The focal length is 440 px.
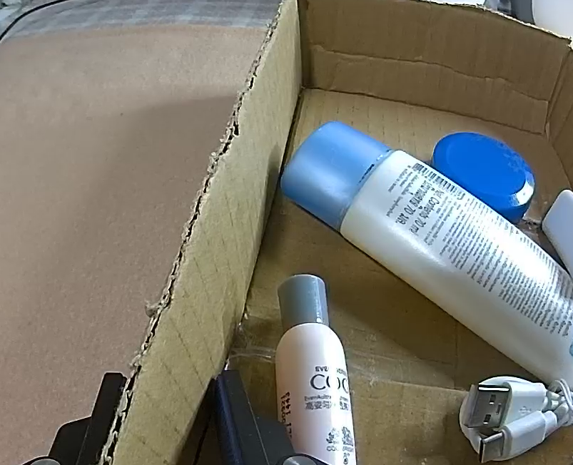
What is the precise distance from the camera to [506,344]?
13.2cm

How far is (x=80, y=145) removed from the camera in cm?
21.5

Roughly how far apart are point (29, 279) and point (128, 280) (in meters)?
0.044

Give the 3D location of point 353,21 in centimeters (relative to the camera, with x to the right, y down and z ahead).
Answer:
(4.1, -11.2, 21.7)

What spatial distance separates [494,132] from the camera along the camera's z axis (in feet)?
0.751

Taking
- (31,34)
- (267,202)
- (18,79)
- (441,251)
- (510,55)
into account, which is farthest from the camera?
(31,34)

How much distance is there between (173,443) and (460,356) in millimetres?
101

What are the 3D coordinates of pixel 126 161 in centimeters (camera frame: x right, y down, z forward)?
(-7.8, -3.6, 20.6)

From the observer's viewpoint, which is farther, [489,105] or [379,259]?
[489,105]

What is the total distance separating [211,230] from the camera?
10.2 centimetres

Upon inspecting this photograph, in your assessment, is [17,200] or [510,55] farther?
[510,55]

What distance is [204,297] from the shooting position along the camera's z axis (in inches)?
3.98

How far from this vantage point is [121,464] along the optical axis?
6.2cm

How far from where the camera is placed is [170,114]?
232 mm

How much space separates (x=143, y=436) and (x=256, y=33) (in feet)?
0.986

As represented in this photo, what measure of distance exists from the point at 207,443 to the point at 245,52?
24.9 centimetres

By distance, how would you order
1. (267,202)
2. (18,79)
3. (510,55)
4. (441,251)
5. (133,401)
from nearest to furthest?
(133,401) < (441,251) < (267,202) < (510,55) < (18,79)

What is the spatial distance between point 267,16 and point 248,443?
342mm

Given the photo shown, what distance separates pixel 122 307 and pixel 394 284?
10.1cm

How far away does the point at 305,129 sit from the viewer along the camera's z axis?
21.4 cm

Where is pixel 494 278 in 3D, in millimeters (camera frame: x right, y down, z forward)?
(70, 13, 134)

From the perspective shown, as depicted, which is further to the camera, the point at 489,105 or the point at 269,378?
the point at 489,105

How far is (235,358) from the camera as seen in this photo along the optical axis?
0.444 ft
